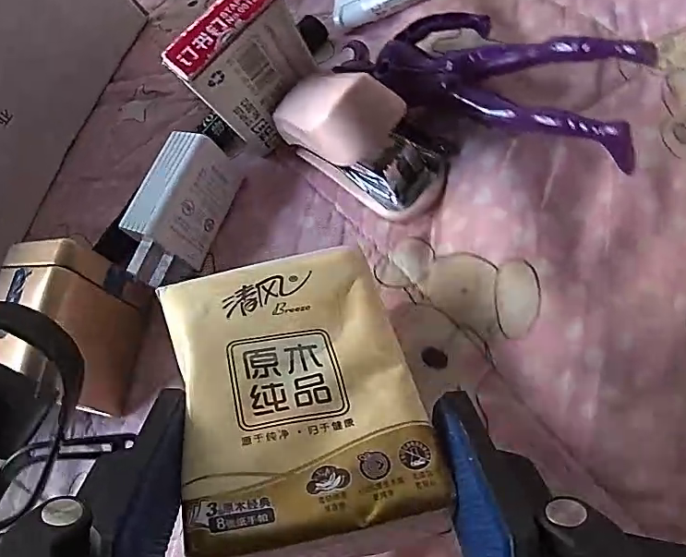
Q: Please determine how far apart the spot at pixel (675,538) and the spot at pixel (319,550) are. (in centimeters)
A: I'd say 8.0 cm.
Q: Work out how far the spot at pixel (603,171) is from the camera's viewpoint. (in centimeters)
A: 14.9 cm.
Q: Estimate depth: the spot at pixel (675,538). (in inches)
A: The depth is 4.1 in.
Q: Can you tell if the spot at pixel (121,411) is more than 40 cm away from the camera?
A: No
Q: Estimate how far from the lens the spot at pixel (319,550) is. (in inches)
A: 3.9 in or so.
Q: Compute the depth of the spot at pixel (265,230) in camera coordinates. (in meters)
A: 0.194 m.
